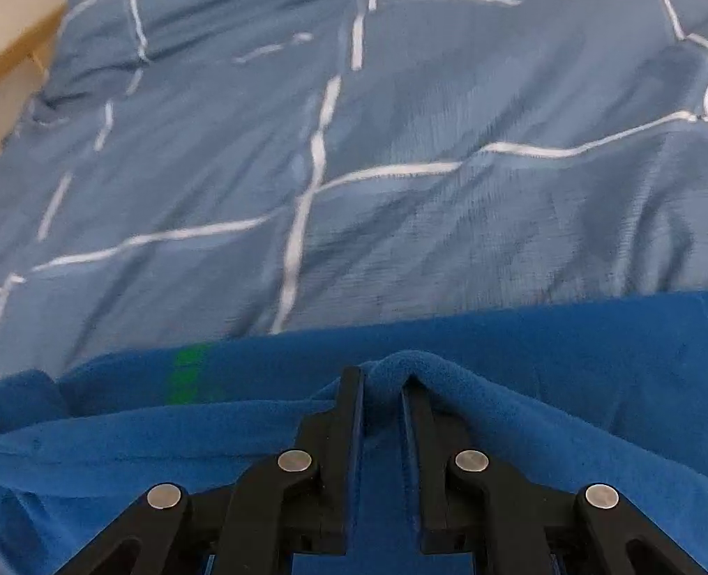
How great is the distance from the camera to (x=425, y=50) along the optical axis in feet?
1.01

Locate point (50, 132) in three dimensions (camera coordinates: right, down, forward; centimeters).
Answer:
(-43.6, -20.9, 47.0)

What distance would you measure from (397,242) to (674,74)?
0.843ft

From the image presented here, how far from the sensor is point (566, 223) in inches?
8.45

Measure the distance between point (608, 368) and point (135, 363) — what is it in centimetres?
25.2

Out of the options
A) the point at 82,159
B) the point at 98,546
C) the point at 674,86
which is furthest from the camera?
the point at 82,159

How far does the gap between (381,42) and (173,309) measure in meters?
0.28

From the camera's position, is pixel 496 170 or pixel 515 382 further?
pixel 496 170

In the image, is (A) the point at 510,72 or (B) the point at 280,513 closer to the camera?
(B) the point at 280,513

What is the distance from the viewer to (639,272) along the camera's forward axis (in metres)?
0.19

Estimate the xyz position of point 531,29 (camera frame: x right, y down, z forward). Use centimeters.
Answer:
(13.6, -19.9, 26.9)

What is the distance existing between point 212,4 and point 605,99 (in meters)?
0.50

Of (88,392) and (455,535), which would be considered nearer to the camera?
(455,535)

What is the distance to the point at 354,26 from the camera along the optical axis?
0.36 metres

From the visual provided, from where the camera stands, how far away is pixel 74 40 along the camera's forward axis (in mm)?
495

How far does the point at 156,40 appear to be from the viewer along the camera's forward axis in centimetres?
49.0

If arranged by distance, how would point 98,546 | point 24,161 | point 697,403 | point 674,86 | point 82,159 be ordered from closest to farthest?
point 98,546, point 697,403, point 674,86, point 82,159, point 24,161

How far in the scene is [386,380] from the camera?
0.355 ft

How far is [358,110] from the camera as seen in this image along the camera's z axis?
0.28m

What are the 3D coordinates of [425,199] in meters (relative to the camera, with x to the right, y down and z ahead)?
(0.040, -0.049, 0.237)

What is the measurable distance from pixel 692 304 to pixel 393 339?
6.02 inches

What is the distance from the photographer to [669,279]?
0.588 ft

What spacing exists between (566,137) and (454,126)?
0.07 metres
